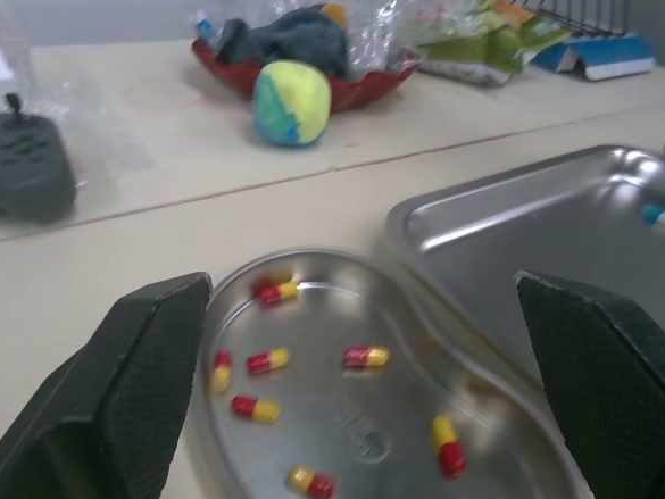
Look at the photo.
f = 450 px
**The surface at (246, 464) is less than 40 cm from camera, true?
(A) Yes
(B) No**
A

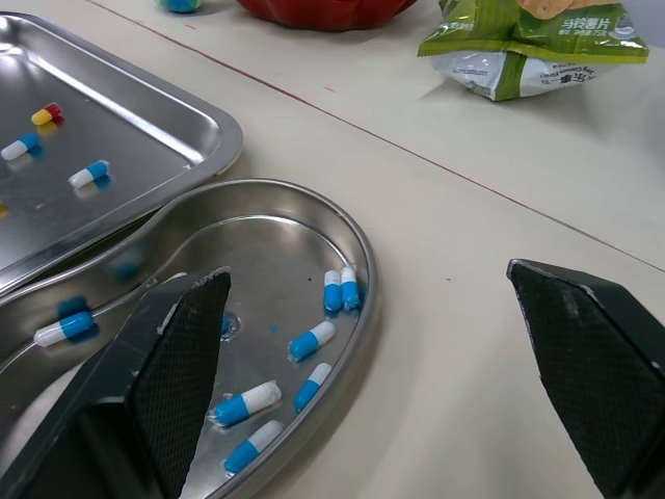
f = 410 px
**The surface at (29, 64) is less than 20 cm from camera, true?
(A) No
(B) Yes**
A

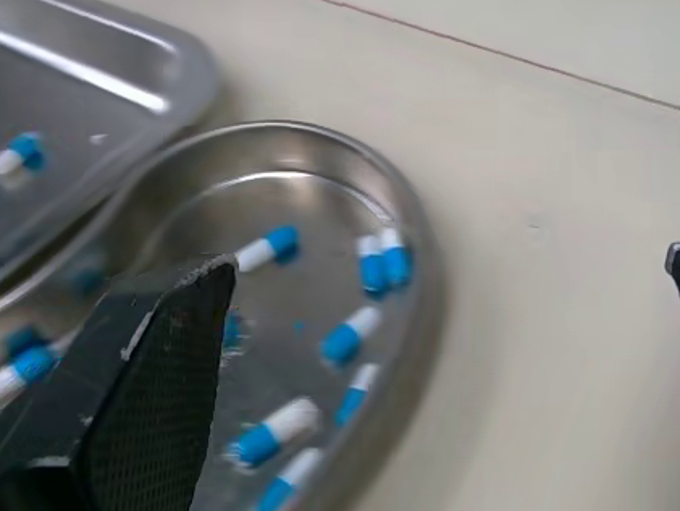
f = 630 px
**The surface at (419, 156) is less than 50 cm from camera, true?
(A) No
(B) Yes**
B

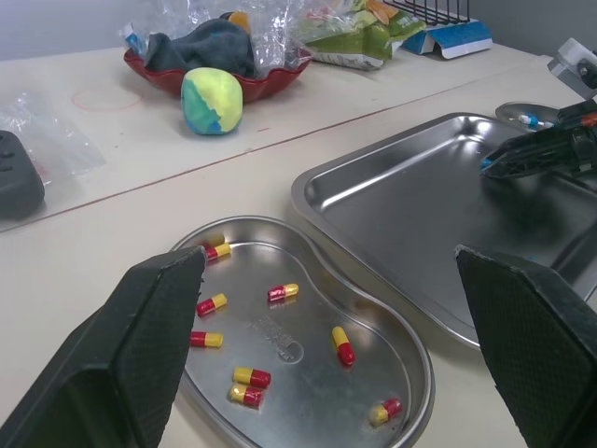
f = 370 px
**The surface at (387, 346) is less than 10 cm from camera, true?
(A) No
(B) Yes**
A

